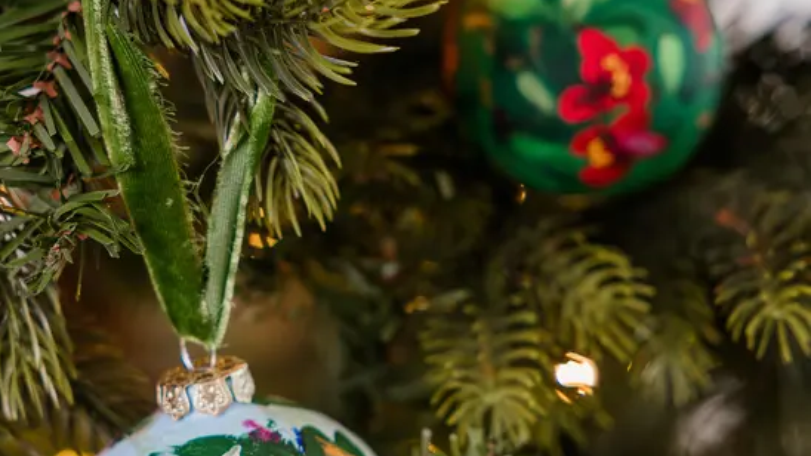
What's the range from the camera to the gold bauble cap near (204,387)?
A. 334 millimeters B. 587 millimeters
A. 334 millimeters
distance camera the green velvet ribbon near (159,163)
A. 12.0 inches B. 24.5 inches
A. 12.0 inches
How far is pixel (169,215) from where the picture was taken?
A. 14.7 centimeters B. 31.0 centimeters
B. 31.0 centimeters
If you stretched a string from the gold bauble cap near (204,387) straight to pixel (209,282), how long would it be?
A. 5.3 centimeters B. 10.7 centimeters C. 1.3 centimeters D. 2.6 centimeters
D. 2.6 centimeters
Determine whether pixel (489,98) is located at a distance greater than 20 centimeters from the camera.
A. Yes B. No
A. Yes
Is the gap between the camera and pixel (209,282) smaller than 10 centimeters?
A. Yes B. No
B. No
